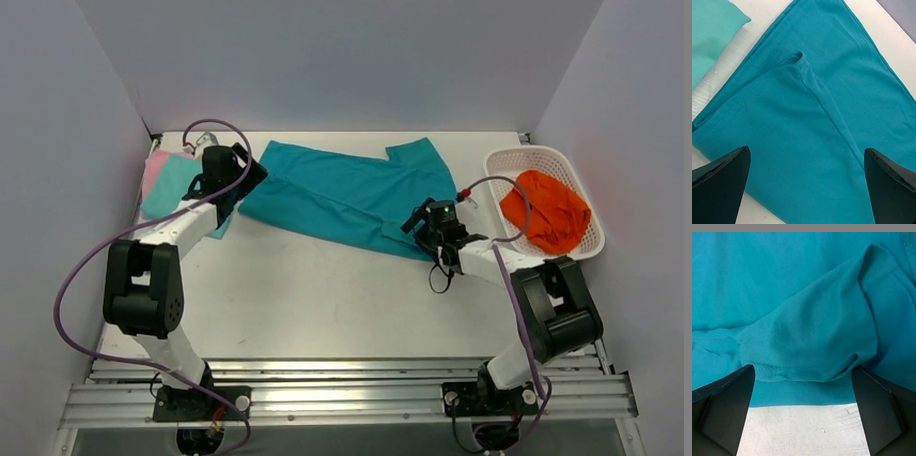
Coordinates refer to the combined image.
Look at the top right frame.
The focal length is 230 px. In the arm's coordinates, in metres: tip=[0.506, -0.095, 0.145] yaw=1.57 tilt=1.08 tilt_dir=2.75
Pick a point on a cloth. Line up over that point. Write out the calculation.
Cloth: at (808, 186)
Going straight down, the gripper lands at: (746, 146)
Gap right in the image ~ 0.082 m
Gap up in the image ~ -0.052 m
Image right, in the arm's axes = (cos(yaw), sin(yaw)) = (cos(1.57), sin(1.57)) = (0.001, 1.000)
Image up, in the arm's axes = (-sin(yaw), cos(yaw)) = (-1.000, 0.001)
Move = gap right * image right + gap up * image up = 0.082 * (0.001, 1.000) + (-0.052) * (-1.000, 0.001) = (0.052, 0.082) m
New position = tip + move = (0.506, -0.095) + (0.052, 0.082) = (0.558, -0.013) m
Distance to move = sqrt(0.052**2 + 0.082**2) = 0.097 m
Lined up to begin with (within 0.02 m)? 0.097 >= 0.02, so no
